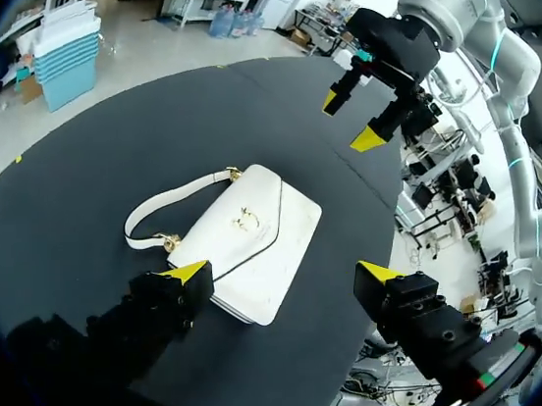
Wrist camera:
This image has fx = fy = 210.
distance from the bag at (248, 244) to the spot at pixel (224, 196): 7 cm
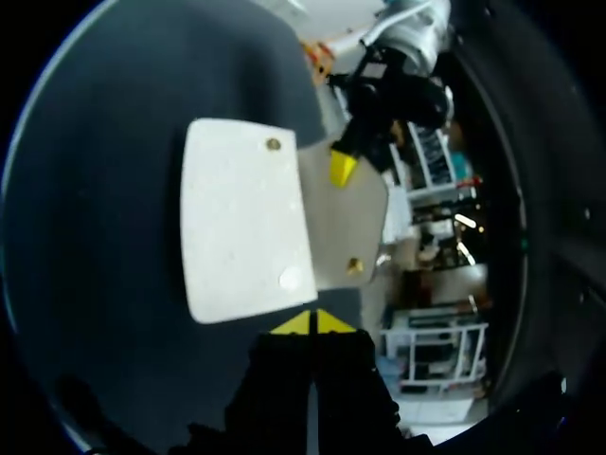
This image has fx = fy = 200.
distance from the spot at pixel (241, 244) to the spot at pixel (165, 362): 16 cm
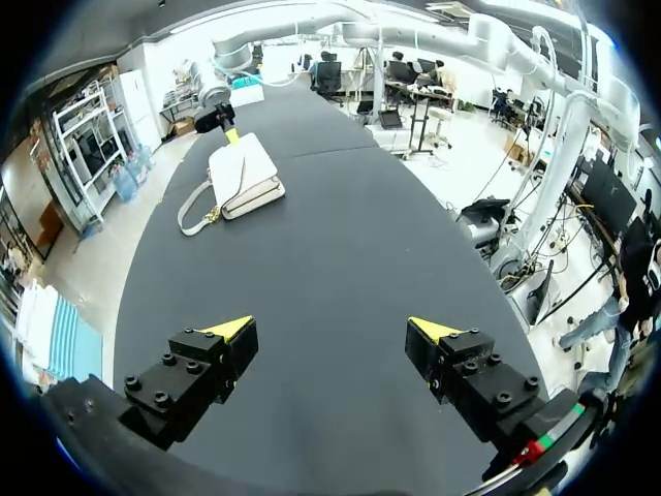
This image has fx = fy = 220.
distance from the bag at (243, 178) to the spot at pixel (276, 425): 42 cm
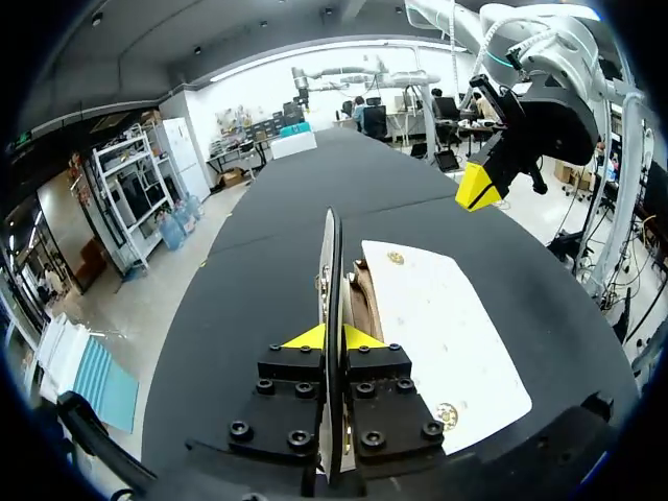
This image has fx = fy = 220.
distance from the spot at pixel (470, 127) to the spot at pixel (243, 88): 512 cm
